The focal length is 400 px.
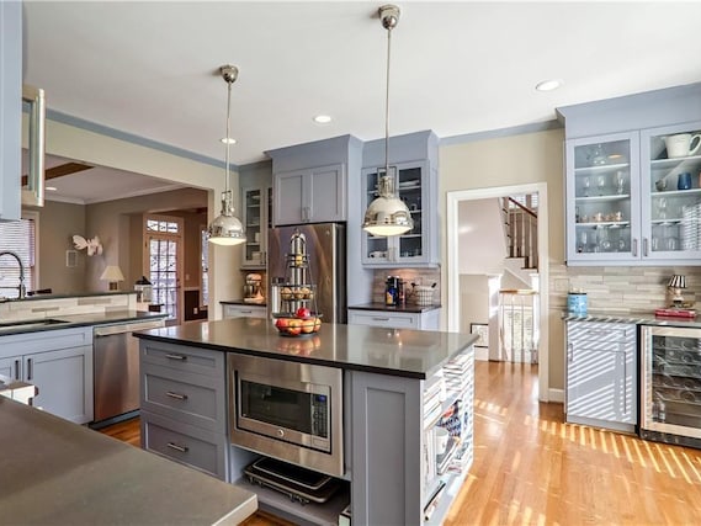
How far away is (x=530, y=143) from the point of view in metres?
3.84

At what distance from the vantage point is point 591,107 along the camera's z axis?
3.33 m

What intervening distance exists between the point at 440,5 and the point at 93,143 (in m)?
3.22

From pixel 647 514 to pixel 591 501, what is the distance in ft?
0.79

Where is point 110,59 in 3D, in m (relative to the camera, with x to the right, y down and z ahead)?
(-1.53, -1.30, 2.57)

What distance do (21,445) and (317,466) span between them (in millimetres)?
1260

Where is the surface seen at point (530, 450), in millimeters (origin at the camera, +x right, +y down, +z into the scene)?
(1245, 1296, 2787)

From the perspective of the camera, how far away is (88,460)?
33.2 inches

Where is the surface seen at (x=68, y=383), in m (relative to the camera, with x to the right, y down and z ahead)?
(-2.10, 0.90, 2.99)

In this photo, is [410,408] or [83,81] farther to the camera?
[83,81]

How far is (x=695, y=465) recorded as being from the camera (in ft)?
8.48

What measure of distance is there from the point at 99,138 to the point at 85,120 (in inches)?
7.4

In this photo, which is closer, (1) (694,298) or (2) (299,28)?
(2) (299,28)

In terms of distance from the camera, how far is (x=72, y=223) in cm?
756

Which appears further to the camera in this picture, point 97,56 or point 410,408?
point 97,56

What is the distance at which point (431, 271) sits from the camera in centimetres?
437

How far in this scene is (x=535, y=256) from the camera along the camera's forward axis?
6.19 m

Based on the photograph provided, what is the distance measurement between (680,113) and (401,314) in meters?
2.74

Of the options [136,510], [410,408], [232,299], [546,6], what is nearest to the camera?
[136,510]

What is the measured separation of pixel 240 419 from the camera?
212 centimetres

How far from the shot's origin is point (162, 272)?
7686 mm

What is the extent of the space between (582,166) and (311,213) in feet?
8.58

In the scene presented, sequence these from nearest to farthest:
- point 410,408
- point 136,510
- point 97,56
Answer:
point 136,510, point 410,408, point 97,56
